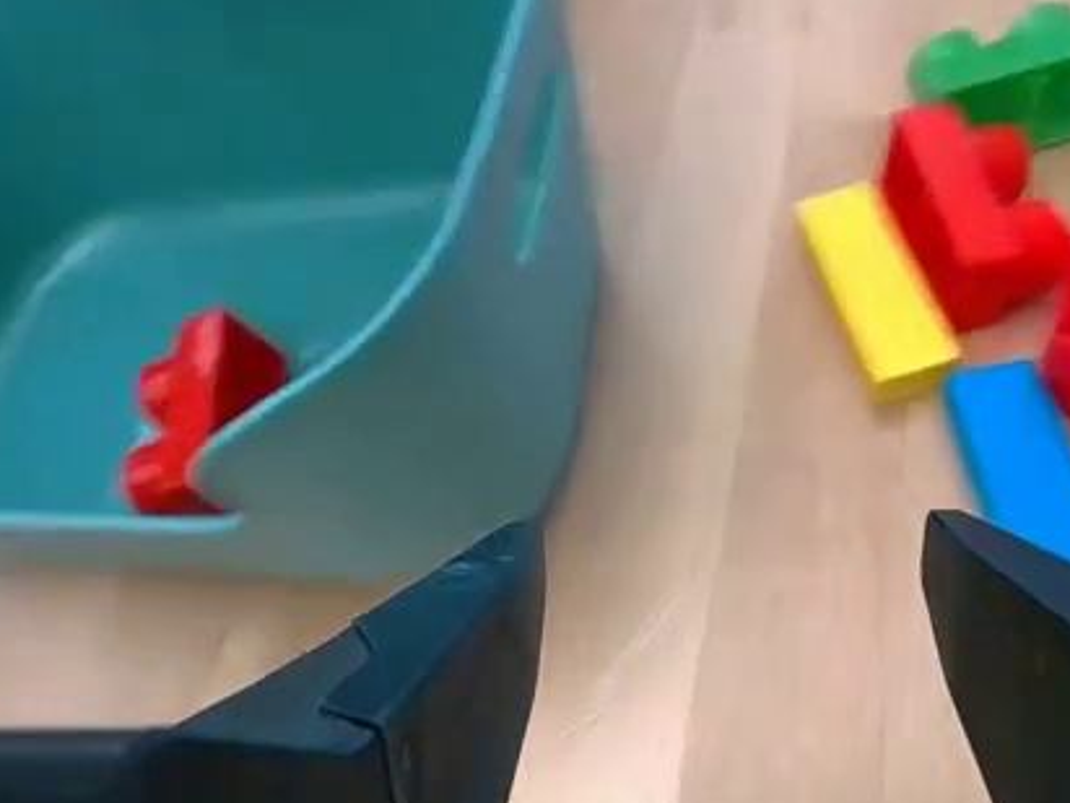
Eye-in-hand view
Hey, the place where the teal bin at pixel [157, 133] is: how would the yellow block at pixel [894, 323] have to move to get there, in the camera's left/right, up/down and forward/back?
Left: 25 centimetres, then up: 8 centimetres, then forward: 7 centimetres

right or left: where does the teal bin at pixel [157, 133] have to go to get to the small red block at pixel [988, 237]?
Right

Would you say the yellow block at pixel [894, 323] is narrower than 6 centimetres? Write 1 for yes and 0 for no.
1

Would the small red block at pixel [988, 237] turn out narrow enough for fingers spreading to 2 centimetres? Write 1 for yes and 0 for no.
0

From the green block at pixel [1045, 79], in which camera directions and by how much does the yellow block at pixel [894, 323] lie? Left/right, up/down, forward/back please.
Left: 5 centimetres, then down: 8 centimetres, then back: 2 centimetres

In this photo, which way must the green block at pixel [1045, 79] travel vertically to reach the small red block at pixel [988, 237]: up or down?
Down

